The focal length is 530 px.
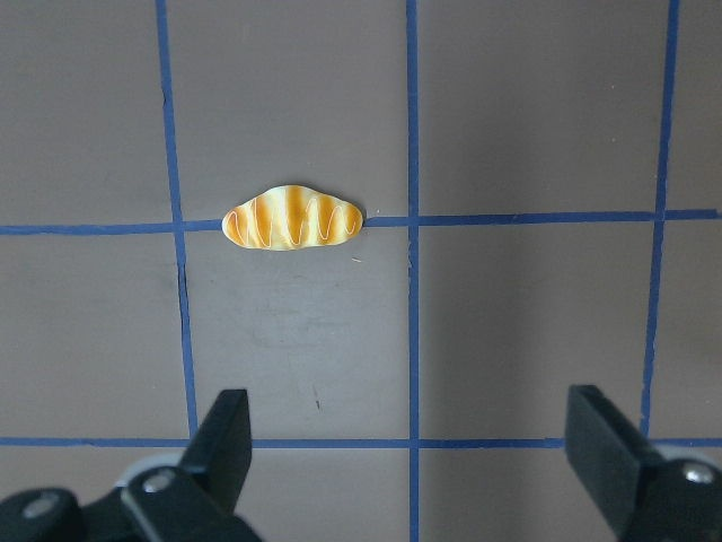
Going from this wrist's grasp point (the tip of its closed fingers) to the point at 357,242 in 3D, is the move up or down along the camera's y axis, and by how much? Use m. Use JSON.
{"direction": "up", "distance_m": 0.066}

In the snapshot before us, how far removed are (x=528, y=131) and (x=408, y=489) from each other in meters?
0.394

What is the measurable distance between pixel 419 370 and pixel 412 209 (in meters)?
0.168

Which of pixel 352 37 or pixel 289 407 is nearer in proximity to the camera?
pixel 352 37

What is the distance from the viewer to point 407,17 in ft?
1.622

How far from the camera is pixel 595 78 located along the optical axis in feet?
1.625

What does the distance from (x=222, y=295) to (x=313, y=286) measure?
95mm

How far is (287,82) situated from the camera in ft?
1.671

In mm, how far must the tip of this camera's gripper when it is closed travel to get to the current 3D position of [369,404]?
416

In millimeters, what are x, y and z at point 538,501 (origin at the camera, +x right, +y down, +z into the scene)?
(182, 252, 570)

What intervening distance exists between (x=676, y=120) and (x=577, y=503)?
1.329ft

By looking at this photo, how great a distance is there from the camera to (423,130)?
1.676ft

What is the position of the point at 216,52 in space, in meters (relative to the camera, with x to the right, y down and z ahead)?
(-0.149, -0.209, 0.508)

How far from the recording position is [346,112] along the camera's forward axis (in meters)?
0.511

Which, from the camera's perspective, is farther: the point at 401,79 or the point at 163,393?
the point at 163,393

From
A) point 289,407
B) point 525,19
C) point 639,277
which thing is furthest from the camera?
point 289,407

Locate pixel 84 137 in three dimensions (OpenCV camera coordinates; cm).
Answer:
(-28.7, -13.2, 52.7)

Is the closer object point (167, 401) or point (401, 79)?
point (401, 79)

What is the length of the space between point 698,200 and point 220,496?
0.541 metres

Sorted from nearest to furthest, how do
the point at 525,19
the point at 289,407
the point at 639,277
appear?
the point at 525,19 < the point at 639,277 < the point at 289,407

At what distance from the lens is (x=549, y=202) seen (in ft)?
1.695

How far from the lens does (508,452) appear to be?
562mm

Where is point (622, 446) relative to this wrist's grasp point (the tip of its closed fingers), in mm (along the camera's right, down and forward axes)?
(42, -1, -47)

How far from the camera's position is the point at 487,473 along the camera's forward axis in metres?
0.568

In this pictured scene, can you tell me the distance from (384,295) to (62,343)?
0.350m

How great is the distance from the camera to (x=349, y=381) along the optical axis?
1.829ft

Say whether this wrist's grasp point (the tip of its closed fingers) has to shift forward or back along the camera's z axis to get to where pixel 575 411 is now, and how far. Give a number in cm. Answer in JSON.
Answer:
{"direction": "back", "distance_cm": 2.2}
